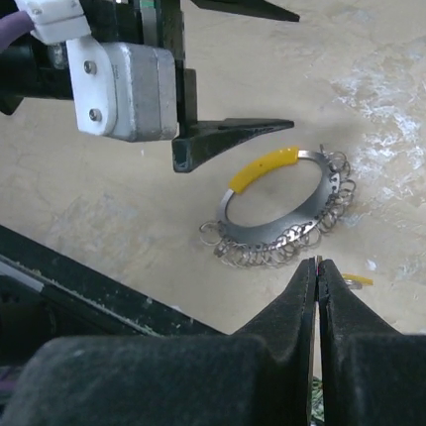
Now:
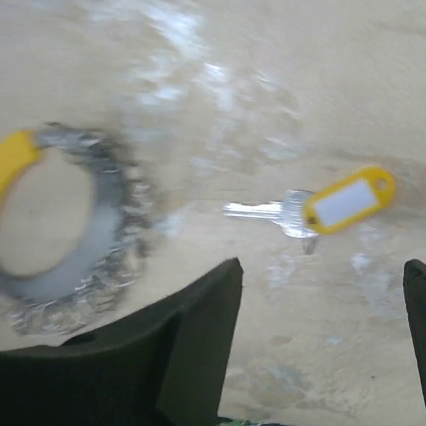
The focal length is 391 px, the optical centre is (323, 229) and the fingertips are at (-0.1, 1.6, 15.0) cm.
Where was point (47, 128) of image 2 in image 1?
[312, 149]
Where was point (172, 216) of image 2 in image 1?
[356, 216]
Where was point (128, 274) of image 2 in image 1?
[308, 244]
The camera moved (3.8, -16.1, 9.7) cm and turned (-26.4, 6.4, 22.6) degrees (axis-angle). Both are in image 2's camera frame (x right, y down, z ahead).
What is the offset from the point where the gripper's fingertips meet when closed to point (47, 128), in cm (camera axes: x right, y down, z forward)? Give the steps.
In image 1: (312, 149)
Lens distortion: small
With the camera's turn undone = (312, 149) rotated by (26.4, -6.4, -22.6) degrees = (181, -49)
Shift in y = -49 - 128 = -177 px
Pixels from centre = -49 - 229 = -278 px
Depth = (focal length · move down - pixels from centre · move ahead) / shift = (391 · (-16.1) - (-278) · 9.7) / (-177) = (-6295.1 - (-2696.6)) / (-177) = -3598.5 / (-177) = 20.3 cm
Right of the camera ≈ -14.6 cm
Down from the camera ≈ -5.3 cm
Offset = (right, down, depth) - fingertips = (-14.6, -5.3, 20.3) - (-0.1, 1.6, 15.0) = (-14.5, -6.9, 5.3) cm
Is that point where the fingertips would close? no
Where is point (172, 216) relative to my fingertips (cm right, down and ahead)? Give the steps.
In image 1: (356, 216)
Lens distortion: small
With the camera's turn undone = (356, 216) rotated by (26.4, -6.4, -22.6) degrees = (267, 19)
Shift in y = 19 - 216 = -197 px
Pixels from centre = 19 - 229 = -210 px
Depth = (focal length · move down - pixels from centre · move ahead) / shift = (391 · (-16.1) - (-210) · 9.7) / (-197) = (-6295.1 - (-2037)) / (-197) = -4258.1 / (-197) = 21.6 cm
Right of the camera = (x - centre x) · depth / focal length = (172 - 323) · 21.6 / 391 = -8.3 cm
Down from the camera = (y - centre y) · depth / focal length = (216 - 229) · 21.6 / 391 = -0.7 cm
Offset = (right, down, depth) - fingertips = (-8.3, -0.7, 21.6) - (-0.1, 1.6, 15.0) = (-8.2, -2.3, 6.6) cm
Is that point where the fingertips would close? no
